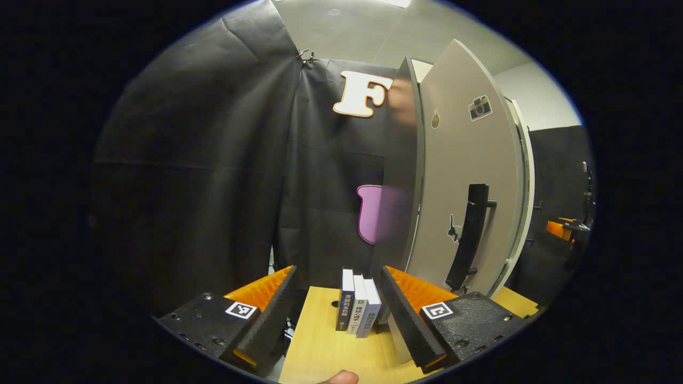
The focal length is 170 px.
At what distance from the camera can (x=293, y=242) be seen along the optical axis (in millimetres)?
659

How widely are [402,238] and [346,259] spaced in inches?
16.82

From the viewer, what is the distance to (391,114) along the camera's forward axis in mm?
582

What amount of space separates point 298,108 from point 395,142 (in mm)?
452

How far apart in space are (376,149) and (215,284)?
0.772 meters

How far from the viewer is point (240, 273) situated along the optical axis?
375 mm

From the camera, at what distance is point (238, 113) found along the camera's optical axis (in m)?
0.320

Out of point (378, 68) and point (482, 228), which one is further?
point (378, 68)

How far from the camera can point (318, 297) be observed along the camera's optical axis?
0.664 metres

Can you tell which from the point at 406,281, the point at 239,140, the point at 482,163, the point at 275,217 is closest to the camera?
the point at 406,281

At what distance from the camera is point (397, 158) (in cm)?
50.8

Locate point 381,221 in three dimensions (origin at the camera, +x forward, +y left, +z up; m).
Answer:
(0.629, -0.156, -0.115)

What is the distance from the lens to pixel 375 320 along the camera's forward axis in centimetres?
40.8

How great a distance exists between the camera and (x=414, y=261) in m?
0.340

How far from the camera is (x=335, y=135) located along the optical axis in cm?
69.0

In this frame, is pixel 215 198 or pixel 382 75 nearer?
pixel 215 198

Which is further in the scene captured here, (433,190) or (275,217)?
(275,217)

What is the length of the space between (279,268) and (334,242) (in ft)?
0.913

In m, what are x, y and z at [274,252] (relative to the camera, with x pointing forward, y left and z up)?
(0.634, 0.277, -0.272)

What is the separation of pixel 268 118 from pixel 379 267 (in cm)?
68.6

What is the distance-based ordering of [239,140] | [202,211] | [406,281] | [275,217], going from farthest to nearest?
[275,217] → [239,140] → [202,211] → [406,281]

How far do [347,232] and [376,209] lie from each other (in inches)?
6.70

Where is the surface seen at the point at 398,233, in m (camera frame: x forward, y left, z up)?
(0.428, -0.154, -0.120)
